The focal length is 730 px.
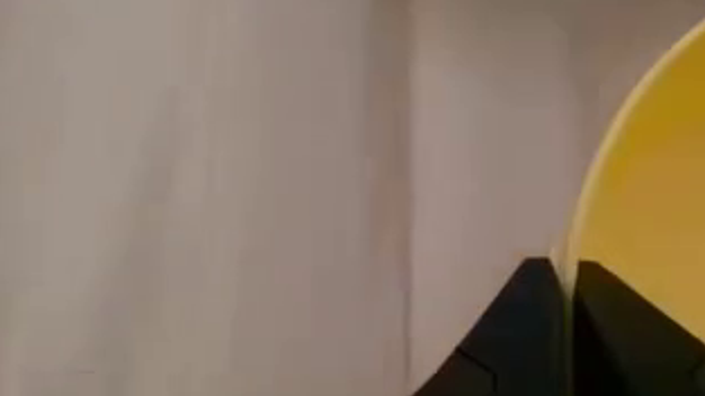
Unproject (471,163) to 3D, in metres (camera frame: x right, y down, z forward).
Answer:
(0.034, -0.010, 0.204)

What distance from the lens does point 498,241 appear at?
0.194 m

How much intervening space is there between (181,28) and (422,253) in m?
0.100

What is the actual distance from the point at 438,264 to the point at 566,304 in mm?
104

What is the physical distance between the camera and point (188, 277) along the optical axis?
193mm

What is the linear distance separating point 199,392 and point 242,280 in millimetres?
28

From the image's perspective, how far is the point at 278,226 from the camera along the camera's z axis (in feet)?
0.650

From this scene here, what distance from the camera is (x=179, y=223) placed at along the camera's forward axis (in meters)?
0.200

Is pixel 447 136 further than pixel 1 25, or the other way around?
pixel 1 25

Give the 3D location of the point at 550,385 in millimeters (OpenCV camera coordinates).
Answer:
(19, 18, 67)

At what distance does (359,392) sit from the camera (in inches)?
7.03

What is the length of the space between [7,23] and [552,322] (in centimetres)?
20.2

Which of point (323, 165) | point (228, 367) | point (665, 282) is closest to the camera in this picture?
point (665, 282)

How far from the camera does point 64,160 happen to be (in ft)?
0.685

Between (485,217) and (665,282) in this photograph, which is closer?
(665,282)

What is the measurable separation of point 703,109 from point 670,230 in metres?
0.024

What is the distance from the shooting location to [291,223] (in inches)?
7.81

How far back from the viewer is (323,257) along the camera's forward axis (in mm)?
194

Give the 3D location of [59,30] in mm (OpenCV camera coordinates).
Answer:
(-83, -49, 228)

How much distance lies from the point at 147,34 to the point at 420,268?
0.107m

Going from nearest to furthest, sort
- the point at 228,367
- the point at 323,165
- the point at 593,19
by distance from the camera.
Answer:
the point at 228,367, the point at 323,165, the point at 593,19

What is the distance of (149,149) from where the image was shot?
0.209 meters

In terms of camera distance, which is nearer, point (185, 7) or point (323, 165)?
point (323, 165)
